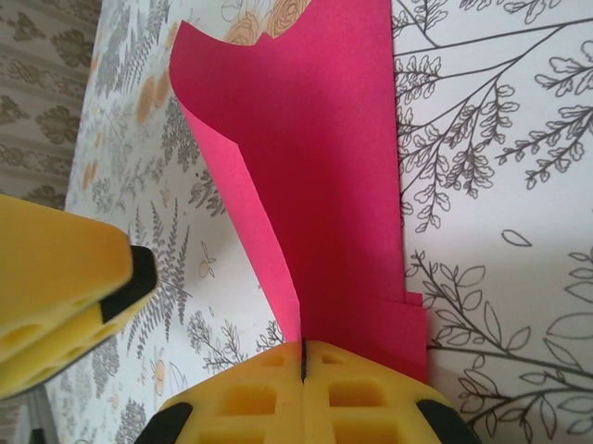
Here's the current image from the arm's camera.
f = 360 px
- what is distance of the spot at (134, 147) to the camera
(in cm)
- 29.5 centimeters.
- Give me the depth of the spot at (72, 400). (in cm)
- It's 33.5 centimeters away.
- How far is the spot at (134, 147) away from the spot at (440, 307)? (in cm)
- Roughly 28.3 centimeters in a straight line.
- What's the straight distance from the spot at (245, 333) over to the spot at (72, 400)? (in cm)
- That's roughly 30.4 centimeters.
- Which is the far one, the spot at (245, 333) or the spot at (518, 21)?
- The spot at (245, 333) is deeper.
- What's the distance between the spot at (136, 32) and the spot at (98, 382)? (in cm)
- 32.1 centimeters or so.
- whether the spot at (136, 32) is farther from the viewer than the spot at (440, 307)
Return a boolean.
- True
